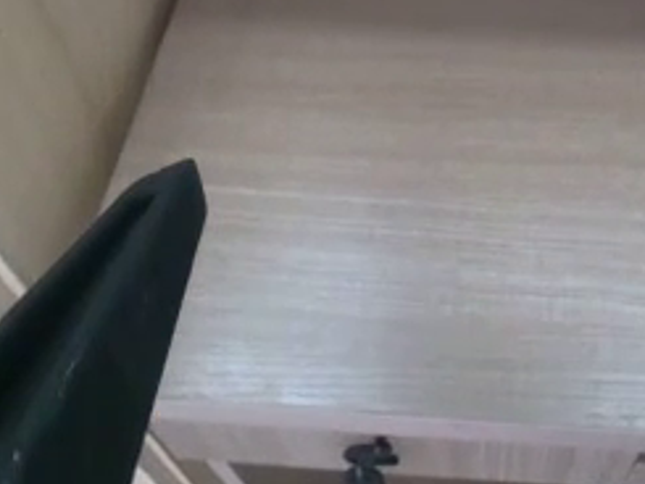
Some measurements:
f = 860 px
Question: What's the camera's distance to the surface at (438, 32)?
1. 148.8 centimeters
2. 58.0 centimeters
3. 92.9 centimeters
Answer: 2. 58.0 centimeters

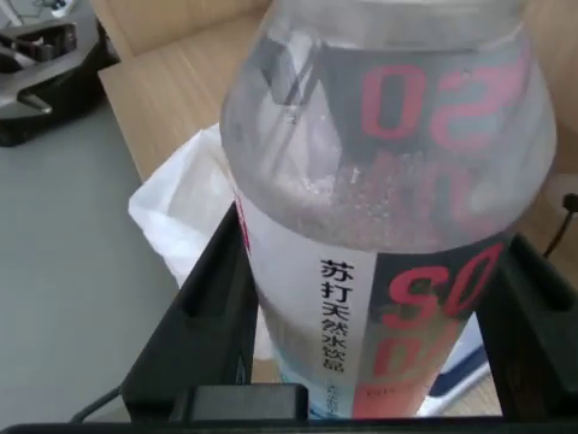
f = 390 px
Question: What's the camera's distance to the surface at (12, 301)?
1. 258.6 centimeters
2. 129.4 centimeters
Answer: 2. 129.4 centimeters

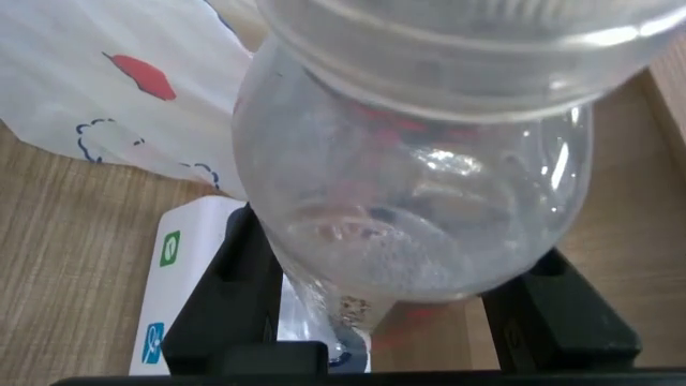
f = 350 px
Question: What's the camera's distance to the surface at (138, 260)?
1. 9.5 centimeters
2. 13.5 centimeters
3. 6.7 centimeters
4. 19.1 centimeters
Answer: 4. 19.1 centimeters

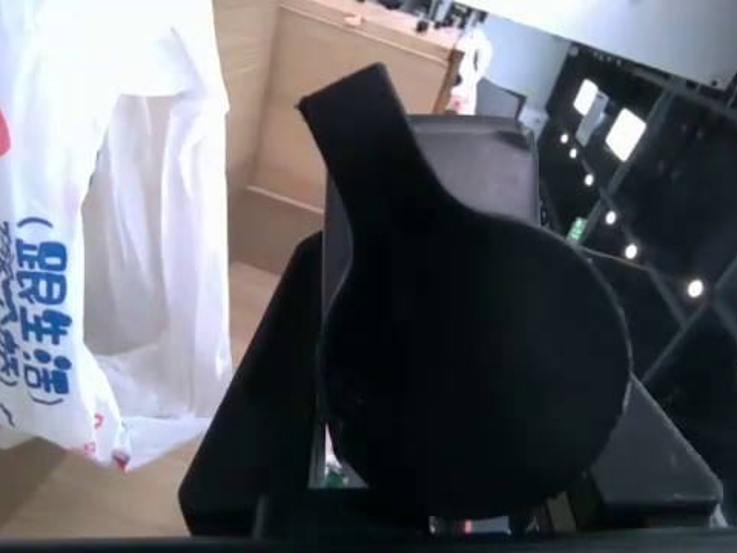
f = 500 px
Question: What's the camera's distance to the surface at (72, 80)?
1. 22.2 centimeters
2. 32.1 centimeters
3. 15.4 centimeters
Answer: 1. 22.2 centimeters

